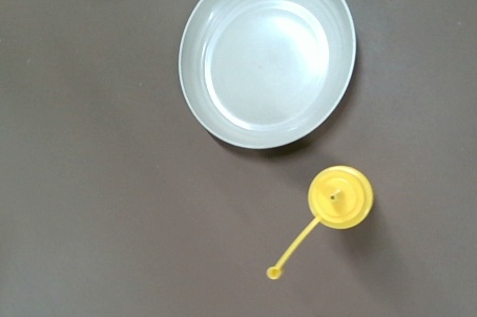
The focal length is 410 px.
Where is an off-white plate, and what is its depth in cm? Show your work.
Location: (268, 55)
Endpoints: (179, 57), (354, 57)
Span in the image = 354 - 179 = 175 px
True span: about 19.8 cm
Depth = focal length * true span / span in the image = 410 * 19.8 / 175 = 46.4 cm
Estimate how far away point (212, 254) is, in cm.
49.6
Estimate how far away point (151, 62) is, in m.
0.505
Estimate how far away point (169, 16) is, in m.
0.493
